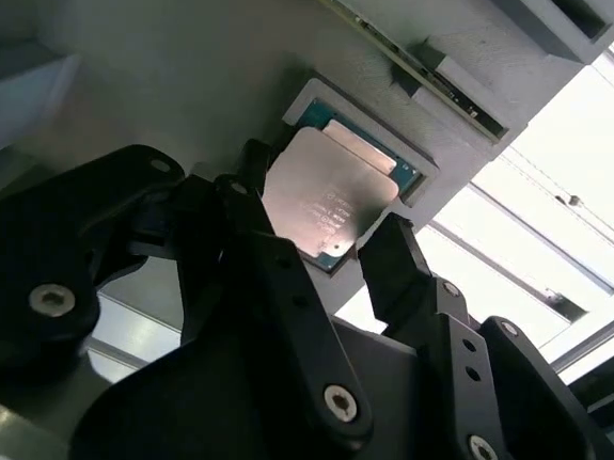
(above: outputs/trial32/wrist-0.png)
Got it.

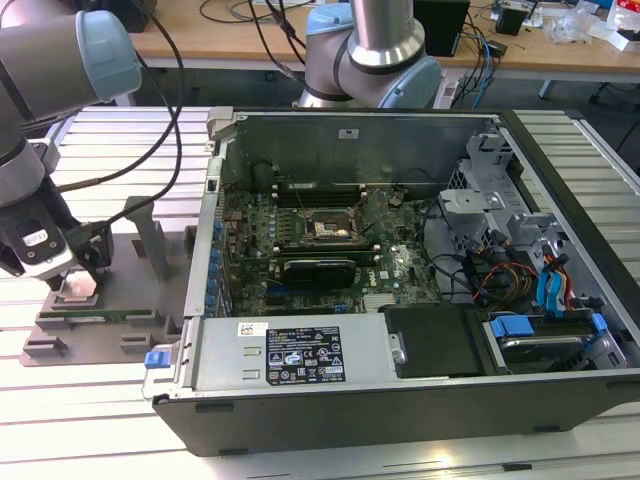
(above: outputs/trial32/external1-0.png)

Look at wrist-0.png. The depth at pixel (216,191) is 11 centimeters.
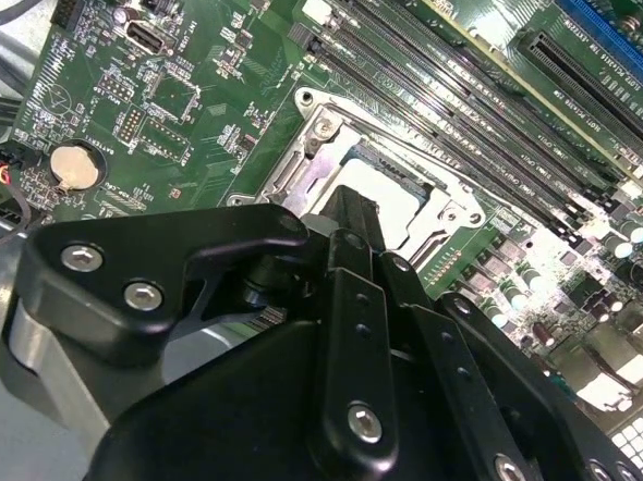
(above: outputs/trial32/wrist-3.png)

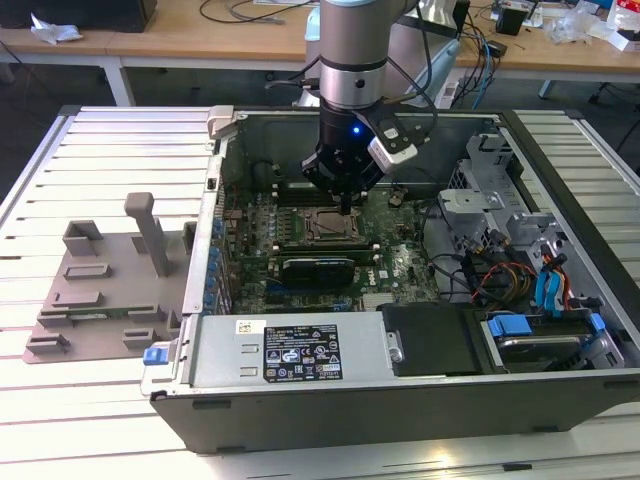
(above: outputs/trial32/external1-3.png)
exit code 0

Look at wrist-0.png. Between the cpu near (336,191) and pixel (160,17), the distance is 8 centimeters.
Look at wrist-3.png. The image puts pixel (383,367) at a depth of 8 centimeters.
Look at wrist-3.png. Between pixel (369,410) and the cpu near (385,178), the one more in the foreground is pixel (369,410).
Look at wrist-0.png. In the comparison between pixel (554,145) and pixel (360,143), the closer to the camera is pixel (360,143).
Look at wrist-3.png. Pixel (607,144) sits 19 centimeters from the camera.
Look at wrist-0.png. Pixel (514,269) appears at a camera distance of 20 centimeters.
